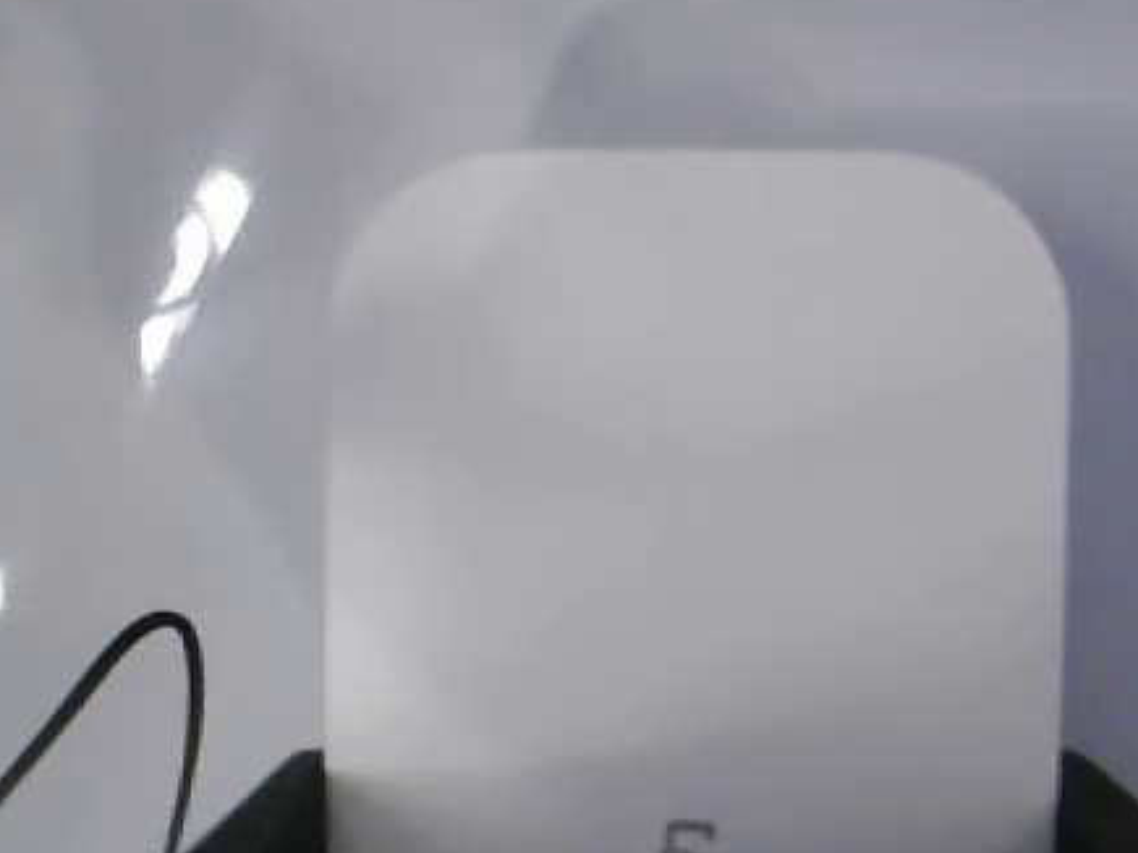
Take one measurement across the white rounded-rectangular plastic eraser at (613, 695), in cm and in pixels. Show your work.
True size ≈ 5.9 cm
Edge pixels: (330, 693), (1057, 700)
Size in the image = √((1057 − 330)² + (700 − 693)²) = 727 px
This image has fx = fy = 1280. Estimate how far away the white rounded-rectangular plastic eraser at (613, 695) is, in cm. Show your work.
Depth = focal length × true size / size in the image = 1280 × 5.9 / 727 = 10.4 cm
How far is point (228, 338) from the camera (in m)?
0.15
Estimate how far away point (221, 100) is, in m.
0.15
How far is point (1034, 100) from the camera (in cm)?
13.4
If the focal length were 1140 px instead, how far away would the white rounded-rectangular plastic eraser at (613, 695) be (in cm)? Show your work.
Depth = focal length × true size / size in the image = 1140 × 5.9 / 727 = 9.3 cm
